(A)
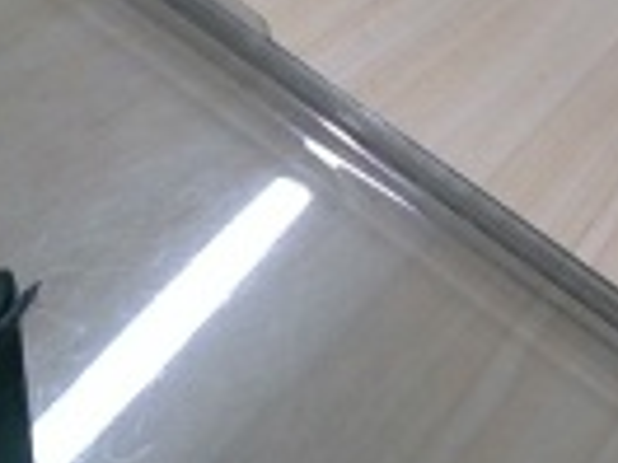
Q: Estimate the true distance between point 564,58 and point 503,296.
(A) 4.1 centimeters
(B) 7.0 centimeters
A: (B) 7.0 centimeters
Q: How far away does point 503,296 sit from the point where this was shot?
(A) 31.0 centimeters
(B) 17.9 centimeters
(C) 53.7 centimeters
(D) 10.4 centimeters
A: (B) 17.9 centimeters
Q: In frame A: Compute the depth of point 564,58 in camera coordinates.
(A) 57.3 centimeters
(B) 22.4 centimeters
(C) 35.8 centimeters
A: (B) 22.4 centimeters
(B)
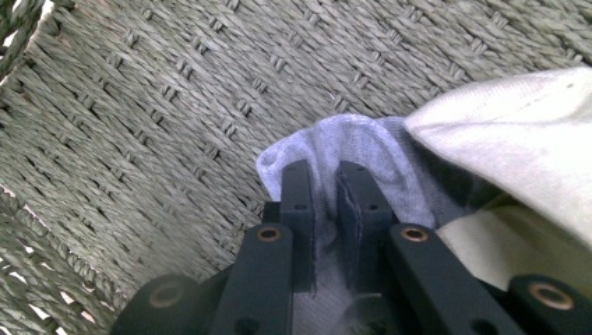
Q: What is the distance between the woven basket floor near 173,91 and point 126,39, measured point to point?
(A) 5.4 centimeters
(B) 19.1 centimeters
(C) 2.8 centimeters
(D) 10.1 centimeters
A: (C) 2.8 centimeters
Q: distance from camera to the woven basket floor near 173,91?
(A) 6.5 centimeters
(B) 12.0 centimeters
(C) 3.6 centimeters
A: (B) 12.0 centimeters
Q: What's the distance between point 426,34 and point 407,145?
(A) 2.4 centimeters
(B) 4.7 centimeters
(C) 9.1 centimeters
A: (B) 4.7 centimeters
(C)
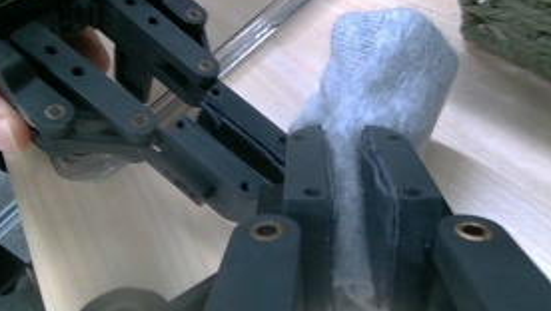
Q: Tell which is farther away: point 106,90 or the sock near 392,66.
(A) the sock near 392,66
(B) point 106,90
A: (B) point 106,90
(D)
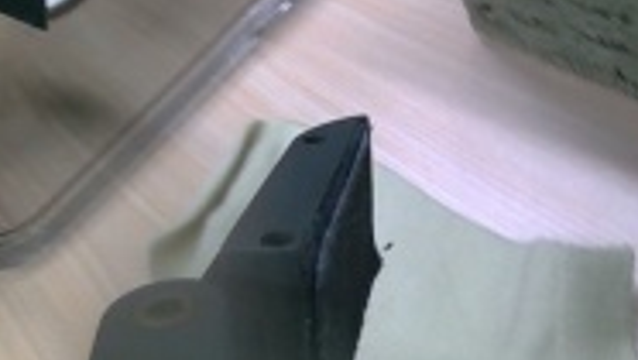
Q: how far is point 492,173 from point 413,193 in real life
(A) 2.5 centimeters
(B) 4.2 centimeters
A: (A) 2.5 centimeters
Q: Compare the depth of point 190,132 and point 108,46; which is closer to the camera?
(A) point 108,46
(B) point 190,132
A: (B) point 190,132
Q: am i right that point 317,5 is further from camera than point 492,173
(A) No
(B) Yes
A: (B) Yes
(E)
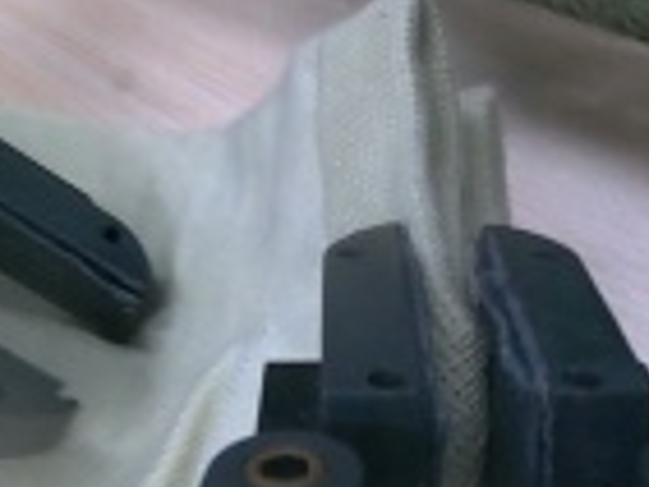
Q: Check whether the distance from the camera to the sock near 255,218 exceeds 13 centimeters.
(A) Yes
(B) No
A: (A) Yes
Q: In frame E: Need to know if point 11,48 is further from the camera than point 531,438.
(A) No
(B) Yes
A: (B) Yes
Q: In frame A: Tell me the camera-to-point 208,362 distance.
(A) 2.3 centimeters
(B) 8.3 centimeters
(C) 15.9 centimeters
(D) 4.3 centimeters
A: (C) 15.9 centimeters
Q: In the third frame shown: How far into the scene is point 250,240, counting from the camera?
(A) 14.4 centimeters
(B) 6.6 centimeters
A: (B) 6.6 centimeters
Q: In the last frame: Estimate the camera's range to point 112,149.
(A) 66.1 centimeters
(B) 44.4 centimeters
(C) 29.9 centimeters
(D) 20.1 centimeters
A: (D) 20.1 centimeters
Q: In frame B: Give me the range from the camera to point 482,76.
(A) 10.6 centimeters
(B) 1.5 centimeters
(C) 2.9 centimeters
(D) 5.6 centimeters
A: (A) 10.6 centimeters
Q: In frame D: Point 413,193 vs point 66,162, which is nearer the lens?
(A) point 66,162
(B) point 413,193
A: (B) point 413,193
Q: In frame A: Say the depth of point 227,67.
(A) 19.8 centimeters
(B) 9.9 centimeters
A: (A) 19.8 centimeters
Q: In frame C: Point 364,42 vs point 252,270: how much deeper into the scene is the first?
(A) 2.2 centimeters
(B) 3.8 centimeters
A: (B) 3.8 centimeters
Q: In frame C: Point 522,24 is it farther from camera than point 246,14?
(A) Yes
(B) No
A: (B) No
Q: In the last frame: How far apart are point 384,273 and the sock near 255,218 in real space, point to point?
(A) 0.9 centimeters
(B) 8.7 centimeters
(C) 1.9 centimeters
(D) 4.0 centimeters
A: (B) 8.7 centimeters
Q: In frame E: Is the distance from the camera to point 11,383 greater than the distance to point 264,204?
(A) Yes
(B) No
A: (B) No
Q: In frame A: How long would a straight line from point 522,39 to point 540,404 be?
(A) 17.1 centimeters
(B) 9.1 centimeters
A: (B) 9.1 centimeters
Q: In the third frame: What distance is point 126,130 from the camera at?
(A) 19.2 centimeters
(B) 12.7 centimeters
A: (B) 12.7 centimeters
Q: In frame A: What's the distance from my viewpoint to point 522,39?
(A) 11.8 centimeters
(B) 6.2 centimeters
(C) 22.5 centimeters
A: (C) 22.5 centimeters
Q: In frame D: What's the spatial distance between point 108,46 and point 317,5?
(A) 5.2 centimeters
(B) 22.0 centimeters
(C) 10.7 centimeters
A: (C) 10.7 centimeters
